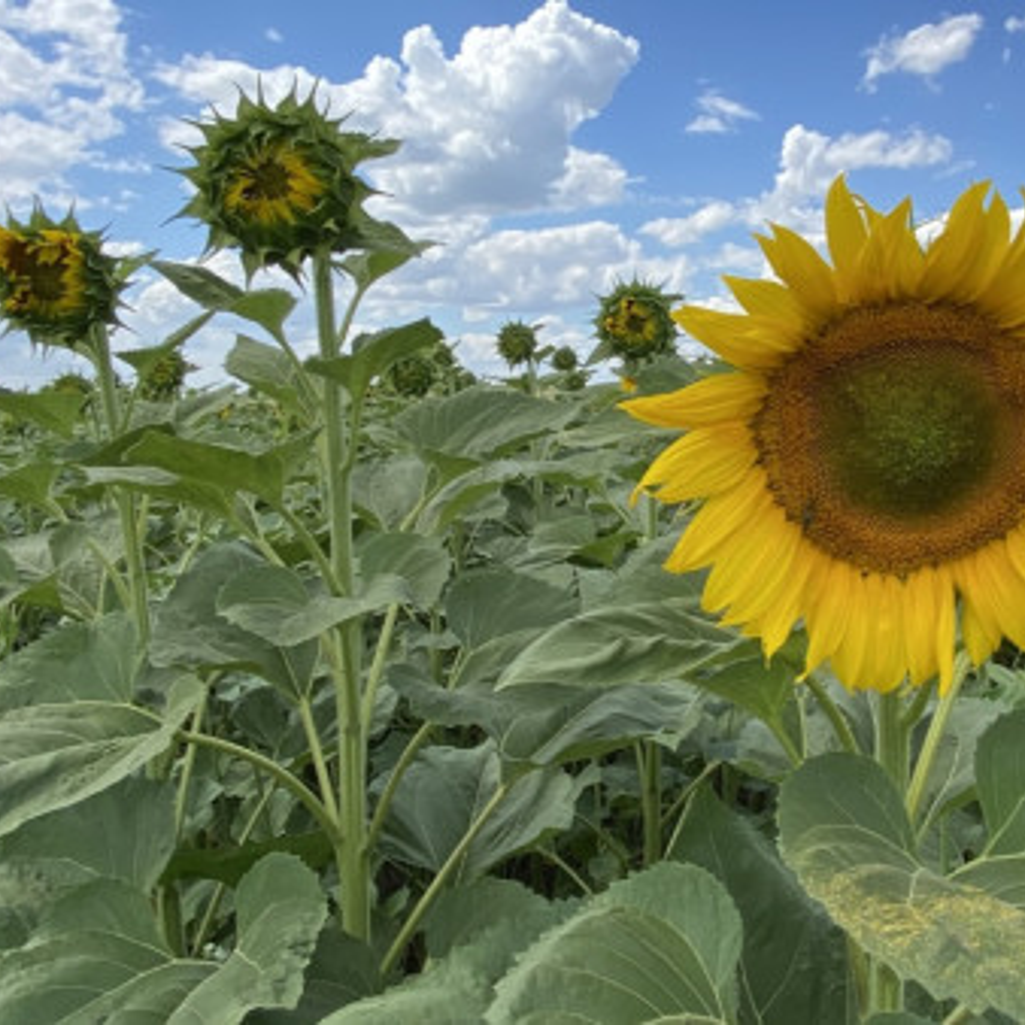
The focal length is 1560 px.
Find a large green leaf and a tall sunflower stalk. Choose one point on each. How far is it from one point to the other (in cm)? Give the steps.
Large green leaf: at (4, 768), depth: about 75.7 cm
Tall sunflower stalk: at (316, 244), depth: about 87.8 cm
Gap across the image: about 30.1 cm
Depth gap = 87.8 - 75.7 = 12.1 cm
Total distance = sqrt(gap across the image^2 + depth gap^2) = sqrt(30.1^2 + 12.1^2) = 32.4 cm
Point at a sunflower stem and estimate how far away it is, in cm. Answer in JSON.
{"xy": [344, 632], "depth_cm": 84.9}
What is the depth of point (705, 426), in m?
0.678
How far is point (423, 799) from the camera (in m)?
0.980
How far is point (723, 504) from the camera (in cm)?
68.5
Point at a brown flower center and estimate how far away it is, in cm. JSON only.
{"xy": [905, 435], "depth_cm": 67.8}
